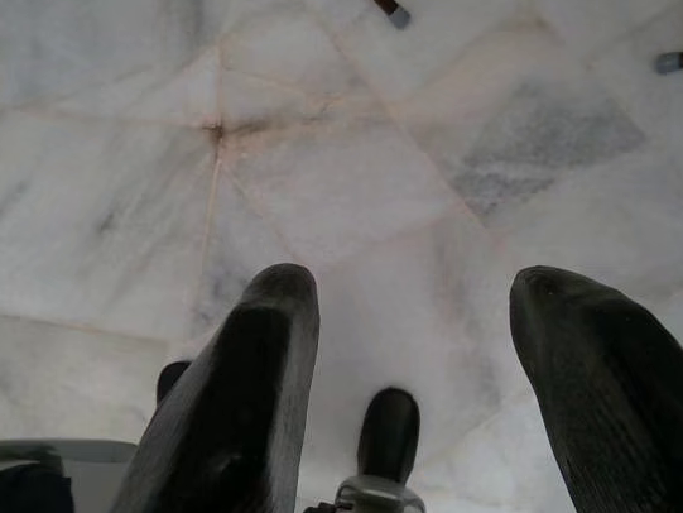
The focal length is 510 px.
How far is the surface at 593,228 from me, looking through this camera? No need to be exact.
It's 67 centimetres away.

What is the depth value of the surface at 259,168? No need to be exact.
I'd estimate 74 centimetres.

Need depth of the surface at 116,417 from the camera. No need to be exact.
About 72 centimetres.

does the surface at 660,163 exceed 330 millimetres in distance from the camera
yes

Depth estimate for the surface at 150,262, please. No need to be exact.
Approximately 74 centimetres.

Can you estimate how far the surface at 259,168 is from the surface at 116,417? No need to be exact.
It's about 40 centimetres.

